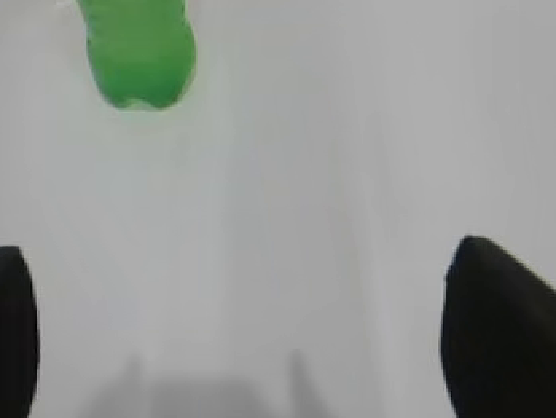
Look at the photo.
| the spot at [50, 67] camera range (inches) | 17 |
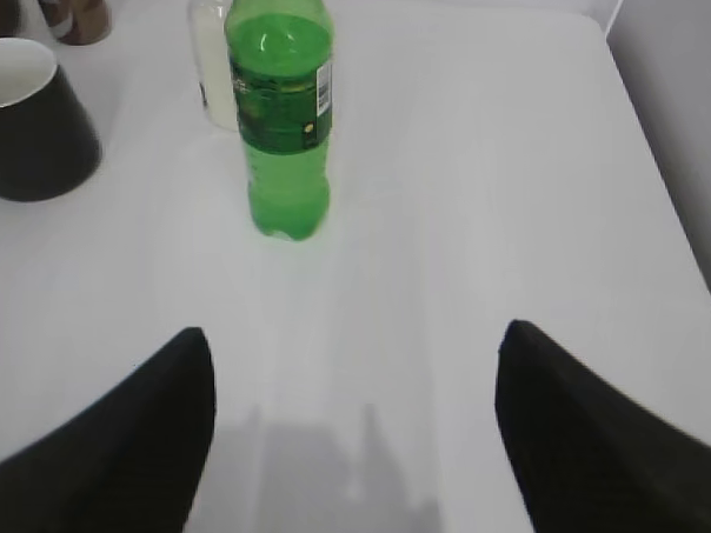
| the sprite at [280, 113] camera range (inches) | 13 |
